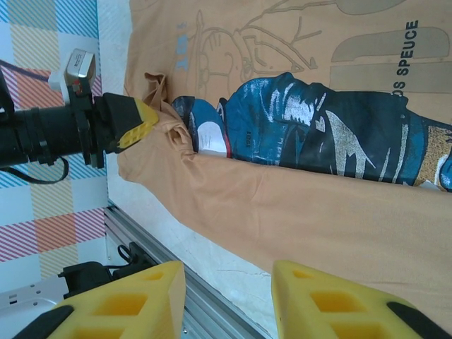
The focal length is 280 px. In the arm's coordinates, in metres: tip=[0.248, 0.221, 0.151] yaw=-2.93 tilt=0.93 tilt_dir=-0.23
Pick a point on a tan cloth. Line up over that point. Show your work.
Tan cloth: at (380, 236)
Spot straight below the gripper: (392, 207)
Offset right in the image ≈ -0.007 m
Offset up in the image ≈ -0.021 m
Image right, in the arm's axes = (cos(yaw), sin(yaw)) = (cos(-2.93), sin(-2.93)) = (-0.978, -0.210)
Image up, in the arm's axes = (-sin(yaw), cos(yaw)) = (0.210, -0.978)
Move = offset right × image right + offset up × image up = -0.007 × (-0.978, -0.210) + (-0.021) × (0.210, -0.978) = (0.002, 0.022) m
Goal = tip + move = (0.248, 0.221) + (0.002, 0.022) = (0.250, 0.243) m
Length of the move = √(0.002² + 0.022²) = 0.022 m
Lined up before moving (within 0.02 m)? 0.022 ≥ 0.02, so no
